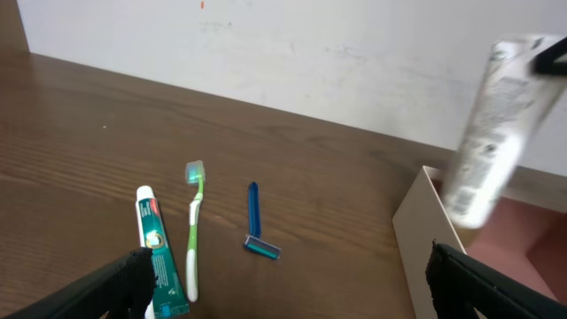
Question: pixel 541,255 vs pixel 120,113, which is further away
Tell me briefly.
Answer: Pixel 120,113, by depth.

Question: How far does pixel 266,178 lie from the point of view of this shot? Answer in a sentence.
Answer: It's roughly 16.0 inches from the lens.

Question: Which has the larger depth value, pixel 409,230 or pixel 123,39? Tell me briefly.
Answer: Pixel 123,39.

